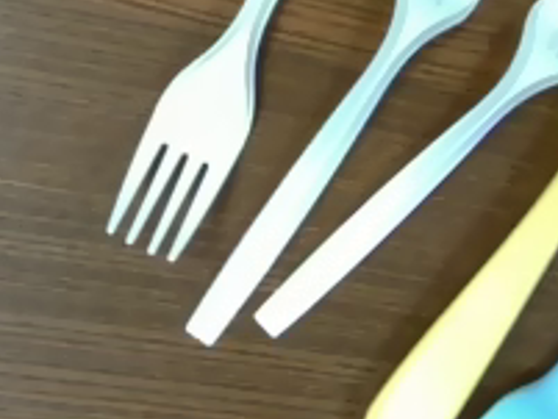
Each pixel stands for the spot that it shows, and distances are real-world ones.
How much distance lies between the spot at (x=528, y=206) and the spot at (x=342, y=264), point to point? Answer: 6.0 cm.
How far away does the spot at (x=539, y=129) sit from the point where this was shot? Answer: 27.0 cm.
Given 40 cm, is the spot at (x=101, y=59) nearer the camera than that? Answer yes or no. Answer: Yes.
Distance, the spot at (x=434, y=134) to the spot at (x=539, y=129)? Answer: 3.3 cm.
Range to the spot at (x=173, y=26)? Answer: 25.8 cm.
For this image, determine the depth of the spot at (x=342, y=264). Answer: 26.1 cm.
